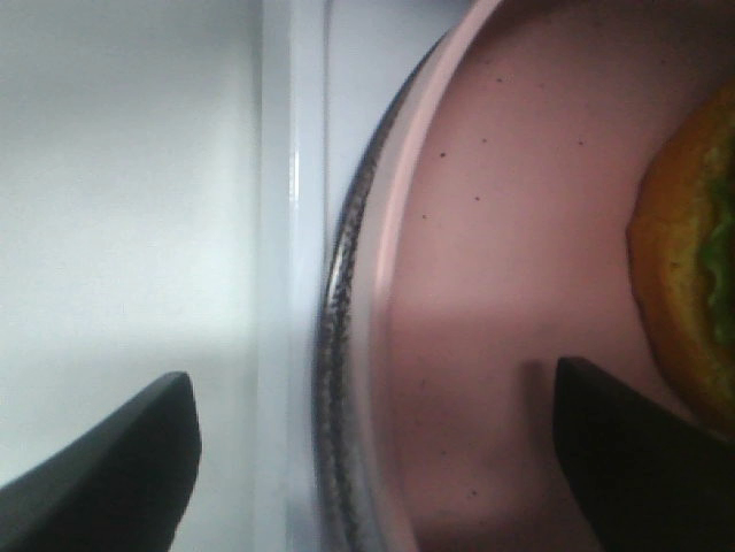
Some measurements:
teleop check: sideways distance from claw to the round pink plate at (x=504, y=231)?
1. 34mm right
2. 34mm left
1
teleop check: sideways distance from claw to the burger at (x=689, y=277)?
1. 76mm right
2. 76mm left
1
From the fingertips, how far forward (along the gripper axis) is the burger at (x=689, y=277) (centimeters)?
2.3cm
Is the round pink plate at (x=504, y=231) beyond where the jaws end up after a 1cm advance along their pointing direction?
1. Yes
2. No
1
